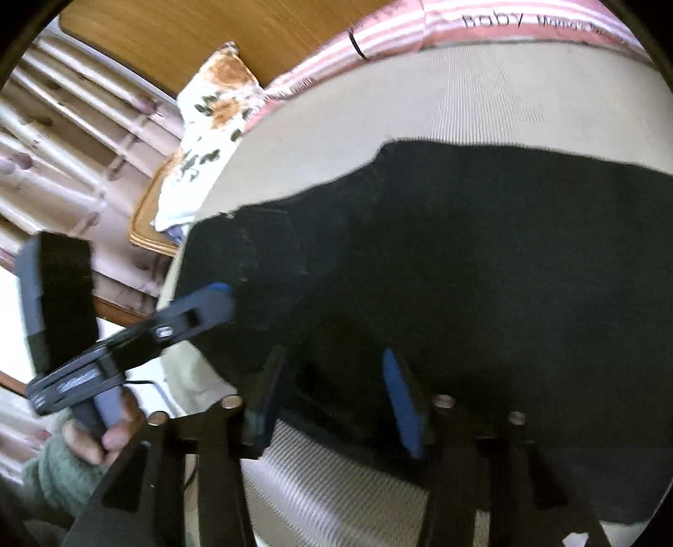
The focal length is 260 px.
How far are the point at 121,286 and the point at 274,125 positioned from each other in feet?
2.794

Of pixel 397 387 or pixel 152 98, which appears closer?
pixel 397 387

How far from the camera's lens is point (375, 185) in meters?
0.187

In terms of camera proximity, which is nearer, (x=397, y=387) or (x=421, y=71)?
(x=397, y=387)

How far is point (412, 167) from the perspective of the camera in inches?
6.63

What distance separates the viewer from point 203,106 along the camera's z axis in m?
0.640

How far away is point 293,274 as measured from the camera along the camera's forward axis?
21.8 centimetres

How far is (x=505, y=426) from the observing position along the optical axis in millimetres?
60

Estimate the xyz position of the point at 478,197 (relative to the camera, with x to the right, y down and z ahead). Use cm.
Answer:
(9.2, -5.6, 14.1)

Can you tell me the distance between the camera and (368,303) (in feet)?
0.557

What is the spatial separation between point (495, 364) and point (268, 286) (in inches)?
7.51

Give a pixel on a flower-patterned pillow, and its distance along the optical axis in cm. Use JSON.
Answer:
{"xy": [210, 113], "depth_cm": 65.9}

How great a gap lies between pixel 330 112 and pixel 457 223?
30.6 cm

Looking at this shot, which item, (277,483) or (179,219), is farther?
(179,219)

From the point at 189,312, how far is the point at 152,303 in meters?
1.026

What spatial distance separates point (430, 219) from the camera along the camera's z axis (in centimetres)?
15.7

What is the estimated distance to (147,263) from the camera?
84.3 cm

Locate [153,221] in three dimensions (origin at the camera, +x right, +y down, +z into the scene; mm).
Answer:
(-670, -236, 771)
